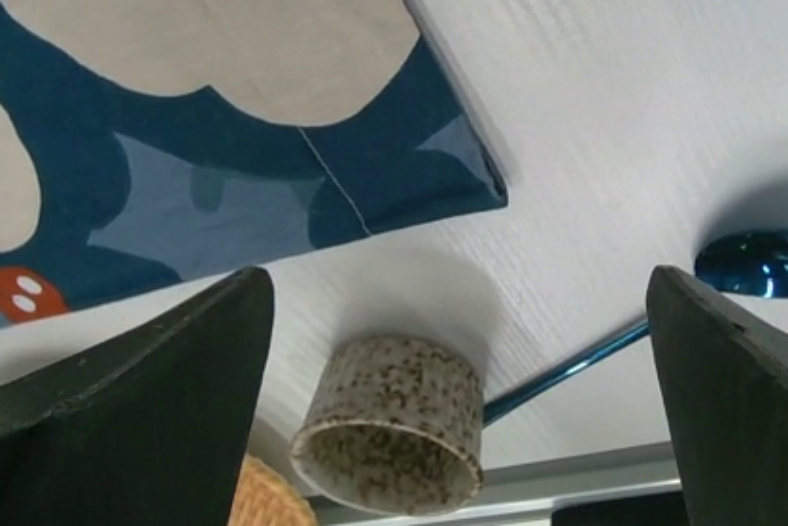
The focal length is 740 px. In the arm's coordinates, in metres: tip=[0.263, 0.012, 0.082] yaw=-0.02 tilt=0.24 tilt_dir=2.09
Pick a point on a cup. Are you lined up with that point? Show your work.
Cup: at (392, 424)
Going straight down, the gripper lands at: (492, 92)
Error right in the picture ≈ -0.028 m
Error up in the picture ≈ -0.113 m
Picture right, in the arm's axes = (cos(yaw), sin(yaw)) = (cos(-0.02), sin(-0.02)) = (1.000, -0.020)
Picture up, in the arm's axes = (-sin(yaw), cos(yaw)) = (0.020, 1.000)
Move = error right × picture right + error up × picture up = -0.028 × (1.000, -0.020) + (-0.113) × (0.020, 1.000) = (-0.030, -0.112) m
Target = tip + move = (0.263, 0.012) + (-0.030, -0.112) = (0.233, -0.100) m
Distance to move = √((-0.030)² + (-0.112)²) = 0.116 m
Lined up (within 0.02 m)? 0.116 ≥ 0.02, so no
